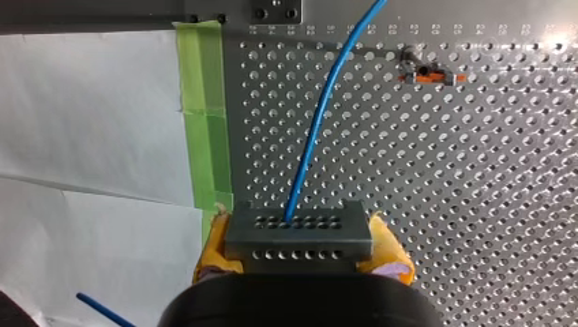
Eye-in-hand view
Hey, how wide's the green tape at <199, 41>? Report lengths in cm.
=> Somewhere near 4.7 centimeters.
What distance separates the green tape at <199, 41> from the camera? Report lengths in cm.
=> 43.7 centimeters or so.
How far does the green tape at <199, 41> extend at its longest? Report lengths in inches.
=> around 8.7 inches
